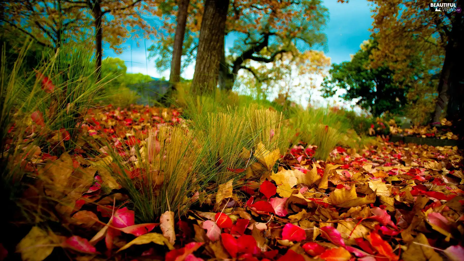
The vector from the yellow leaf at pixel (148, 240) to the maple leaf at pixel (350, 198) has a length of 496 millimeters.
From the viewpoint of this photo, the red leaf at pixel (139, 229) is 555 millimeters away.
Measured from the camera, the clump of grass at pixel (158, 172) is 616 millimeters away.
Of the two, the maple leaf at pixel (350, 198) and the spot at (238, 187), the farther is the spot at (238, 187).
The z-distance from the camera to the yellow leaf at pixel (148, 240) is 513 millimeters.
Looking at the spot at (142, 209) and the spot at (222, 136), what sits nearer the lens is the spot at (142, 209).
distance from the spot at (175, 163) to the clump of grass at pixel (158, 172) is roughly 44 millimeters
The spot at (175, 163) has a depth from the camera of 629 millimeters.
